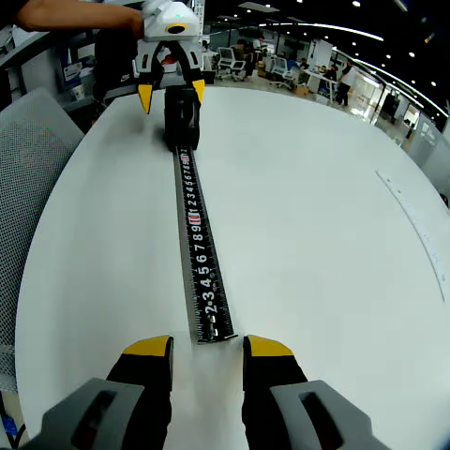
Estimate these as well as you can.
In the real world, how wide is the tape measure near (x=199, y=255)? about 2.6 centimetres
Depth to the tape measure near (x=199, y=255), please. about 15.2 centimetres
